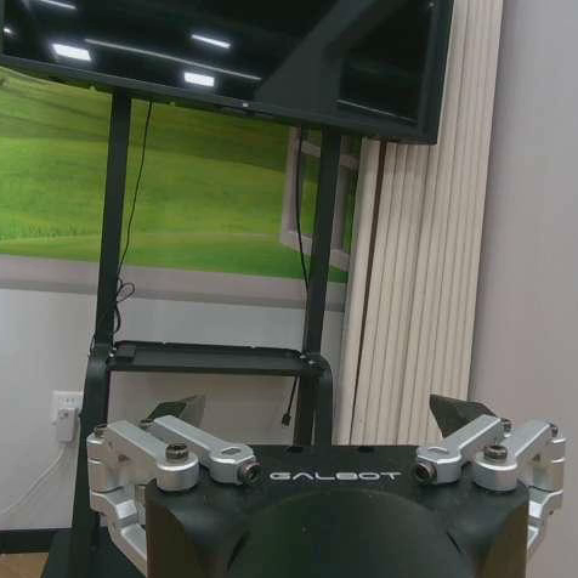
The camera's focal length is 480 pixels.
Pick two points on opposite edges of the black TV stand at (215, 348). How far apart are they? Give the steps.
True span ≈ 55.4 cm
Edge pixels: (94, 337), (325, 359)
Span in the image = √((325 - 94)² + (359 - 337)²) = 232 px
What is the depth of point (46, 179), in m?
1.162
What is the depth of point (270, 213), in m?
1.296
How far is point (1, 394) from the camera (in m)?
1.189
